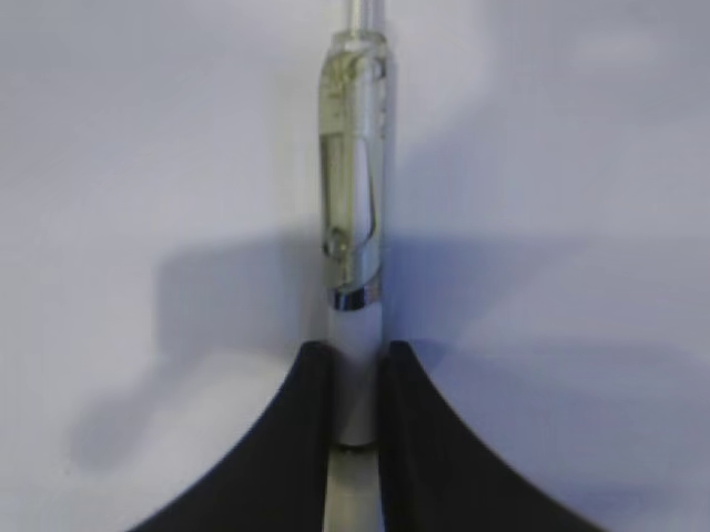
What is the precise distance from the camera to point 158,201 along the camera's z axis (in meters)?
0.117

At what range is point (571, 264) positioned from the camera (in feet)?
0.385

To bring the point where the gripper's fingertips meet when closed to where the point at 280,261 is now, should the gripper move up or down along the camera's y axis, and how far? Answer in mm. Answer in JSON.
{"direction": "up", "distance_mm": 22}

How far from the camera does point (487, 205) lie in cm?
11.5

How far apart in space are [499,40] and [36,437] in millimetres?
135

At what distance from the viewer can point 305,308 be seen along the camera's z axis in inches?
4.71

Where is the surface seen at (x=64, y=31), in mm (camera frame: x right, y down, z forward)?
(-59, -43, 112)

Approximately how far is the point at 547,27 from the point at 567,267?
0.049 metres

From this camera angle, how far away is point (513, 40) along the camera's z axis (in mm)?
109

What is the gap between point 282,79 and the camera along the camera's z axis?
0.367 feet

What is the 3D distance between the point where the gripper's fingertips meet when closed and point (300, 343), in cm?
1.2

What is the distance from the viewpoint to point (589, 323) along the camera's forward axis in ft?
0.392

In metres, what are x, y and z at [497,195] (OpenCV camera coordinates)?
(0.030, -0.010, 0.115)

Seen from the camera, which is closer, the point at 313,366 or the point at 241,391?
the point at 313,366

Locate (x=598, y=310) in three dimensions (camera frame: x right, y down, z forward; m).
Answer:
(0.052, 0.014, 0.119)

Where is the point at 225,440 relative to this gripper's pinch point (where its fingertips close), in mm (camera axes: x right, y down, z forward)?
(-29, 20, 5)

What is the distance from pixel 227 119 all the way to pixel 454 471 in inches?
3.16

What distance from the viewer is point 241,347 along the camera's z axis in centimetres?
12.2

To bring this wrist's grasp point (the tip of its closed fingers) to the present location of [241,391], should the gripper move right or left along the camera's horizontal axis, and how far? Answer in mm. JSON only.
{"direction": "left", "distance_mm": 25}

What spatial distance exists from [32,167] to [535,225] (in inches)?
4.23

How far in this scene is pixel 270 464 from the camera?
0.242ft

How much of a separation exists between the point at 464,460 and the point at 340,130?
60 mm
